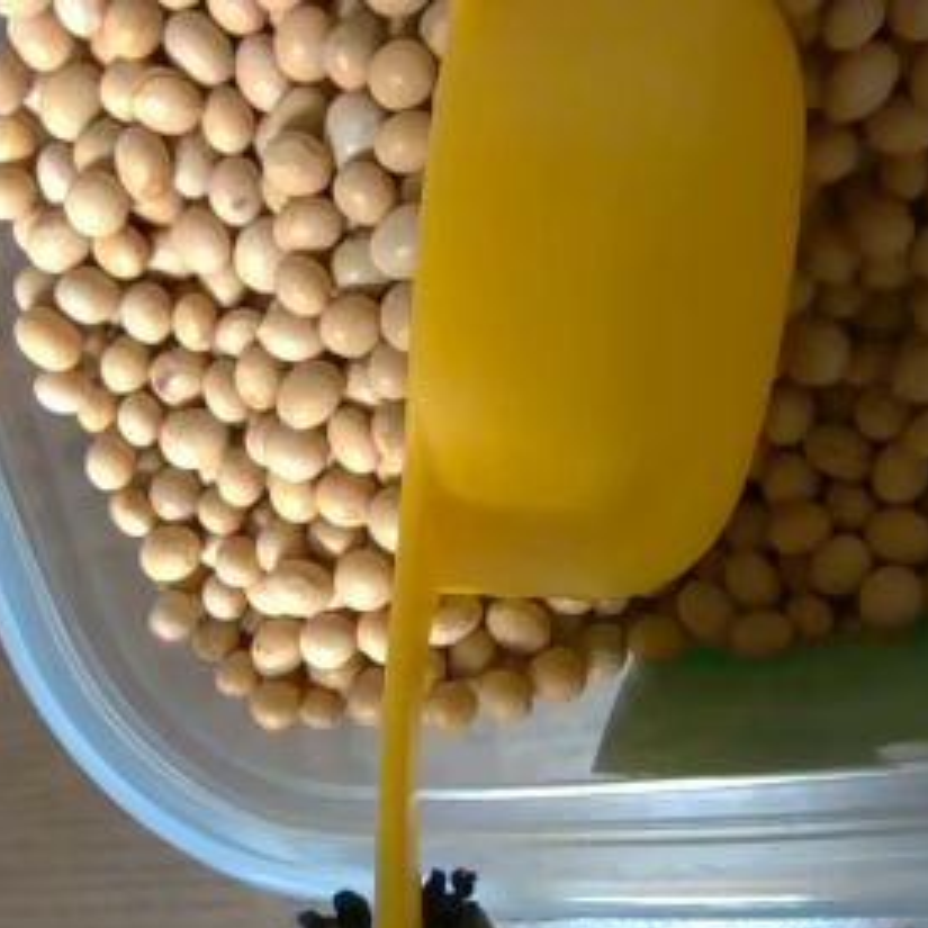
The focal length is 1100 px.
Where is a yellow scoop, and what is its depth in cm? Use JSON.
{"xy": [612, 207], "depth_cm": 7.9}
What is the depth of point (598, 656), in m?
0.127
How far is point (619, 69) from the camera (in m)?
0.078
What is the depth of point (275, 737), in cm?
12.9
